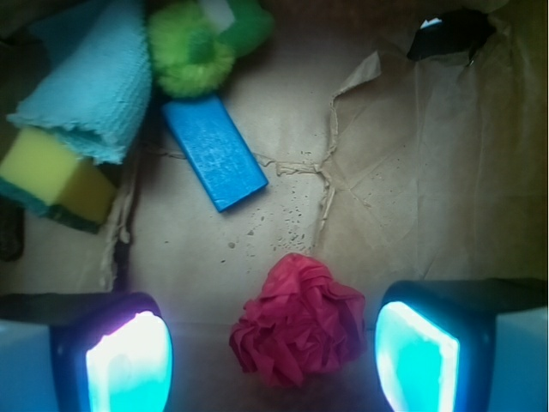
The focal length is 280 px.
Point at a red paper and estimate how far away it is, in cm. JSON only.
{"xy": [302, 328], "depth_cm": 11.6}
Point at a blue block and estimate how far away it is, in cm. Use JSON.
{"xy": [226, 166], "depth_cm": 14.3}
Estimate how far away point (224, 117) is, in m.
0.145
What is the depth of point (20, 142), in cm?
9.8
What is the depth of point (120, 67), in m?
0.108
